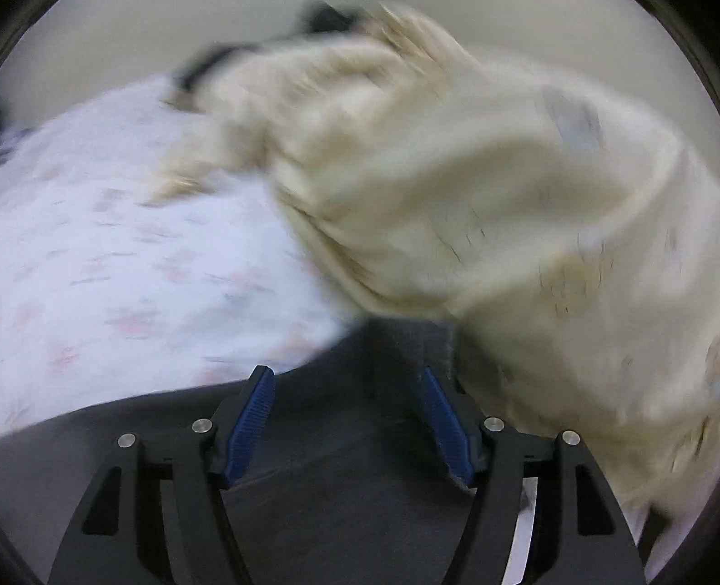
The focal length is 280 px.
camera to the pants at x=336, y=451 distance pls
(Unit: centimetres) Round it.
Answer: Looks like 17 centimetres.
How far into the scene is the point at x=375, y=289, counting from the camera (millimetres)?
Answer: The camera is 229 millimetres from the point at x=375, y=289.
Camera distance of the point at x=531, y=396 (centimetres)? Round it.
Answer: About 18 centimetres.
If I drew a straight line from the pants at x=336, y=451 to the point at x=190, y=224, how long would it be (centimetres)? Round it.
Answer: Somewhere around 26 centimetres.
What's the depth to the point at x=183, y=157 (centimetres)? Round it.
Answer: Estimated at 30 centimetres.
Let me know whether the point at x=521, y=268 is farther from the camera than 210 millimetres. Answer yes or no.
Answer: No.
